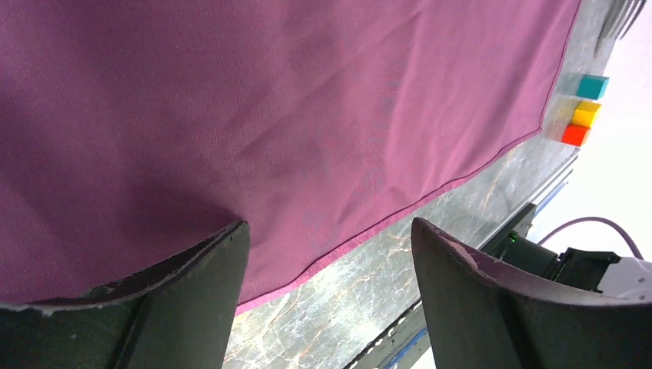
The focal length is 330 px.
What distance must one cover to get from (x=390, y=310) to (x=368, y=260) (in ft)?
0.298

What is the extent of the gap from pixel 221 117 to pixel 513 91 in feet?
0.911

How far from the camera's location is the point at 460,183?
0.292 m

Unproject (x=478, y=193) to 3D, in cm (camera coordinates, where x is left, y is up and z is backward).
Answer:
(-15.1, -0.8, -33.9)

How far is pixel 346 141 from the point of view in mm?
176

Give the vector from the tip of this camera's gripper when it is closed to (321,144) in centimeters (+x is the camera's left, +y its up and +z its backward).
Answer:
(0.3, 3.9, -1.6)

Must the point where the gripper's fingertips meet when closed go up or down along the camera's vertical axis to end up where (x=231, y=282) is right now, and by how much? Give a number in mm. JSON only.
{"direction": "down", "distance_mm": 18}

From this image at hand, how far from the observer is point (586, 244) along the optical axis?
66.8cm

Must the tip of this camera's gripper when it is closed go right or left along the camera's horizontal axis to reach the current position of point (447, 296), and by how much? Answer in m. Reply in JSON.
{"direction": "right", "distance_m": 0.037}

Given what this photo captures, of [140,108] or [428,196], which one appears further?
[428,196]

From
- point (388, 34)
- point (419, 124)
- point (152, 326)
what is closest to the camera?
point (152, 326)

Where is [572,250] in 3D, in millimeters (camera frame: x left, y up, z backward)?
(-298, -81, -406)

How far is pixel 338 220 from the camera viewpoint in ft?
0.647

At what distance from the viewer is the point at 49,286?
0.107 meters

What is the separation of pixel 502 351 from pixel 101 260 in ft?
0.412

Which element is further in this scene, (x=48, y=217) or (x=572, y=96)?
(x=572, y=96)

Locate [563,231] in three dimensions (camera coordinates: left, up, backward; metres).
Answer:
(-0.488, -0.097, -0.693)

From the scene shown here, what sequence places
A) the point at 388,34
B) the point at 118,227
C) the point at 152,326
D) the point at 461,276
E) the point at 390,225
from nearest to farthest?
the point at 152,326
the point at 461,276
the point at 118,227
the point at 388,34
the point at 390,225

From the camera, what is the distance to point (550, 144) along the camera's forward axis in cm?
45.7

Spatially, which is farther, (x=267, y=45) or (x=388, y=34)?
(x=388, y=34)

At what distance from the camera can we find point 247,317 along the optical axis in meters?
0.177

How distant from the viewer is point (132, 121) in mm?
105

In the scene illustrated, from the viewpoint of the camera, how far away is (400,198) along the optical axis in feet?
0.776

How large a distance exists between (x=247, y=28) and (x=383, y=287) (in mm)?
220

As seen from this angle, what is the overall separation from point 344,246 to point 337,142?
71 millimetres

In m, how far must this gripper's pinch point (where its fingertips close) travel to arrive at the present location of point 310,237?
0.039
